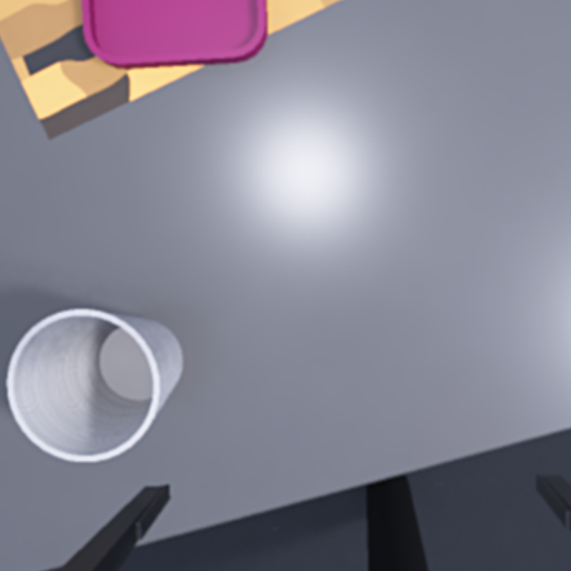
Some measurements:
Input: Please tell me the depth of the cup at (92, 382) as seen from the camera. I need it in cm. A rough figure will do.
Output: Close to 37 centimeters.
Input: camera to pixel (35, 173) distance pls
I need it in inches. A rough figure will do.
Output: Its depth is about 15 inches.
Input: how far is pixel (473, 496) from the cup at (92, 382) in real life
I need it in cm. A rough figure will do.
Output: Estimated: 92 centimeters.
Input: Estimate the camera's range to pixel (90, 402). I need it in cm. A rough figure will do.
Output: Estimated at 36 centimeters.
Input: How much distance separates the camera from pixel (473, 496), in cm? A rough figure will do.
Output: Approximately 104 centimeters.
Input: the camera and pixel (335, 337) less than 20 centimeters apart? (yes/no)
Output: No
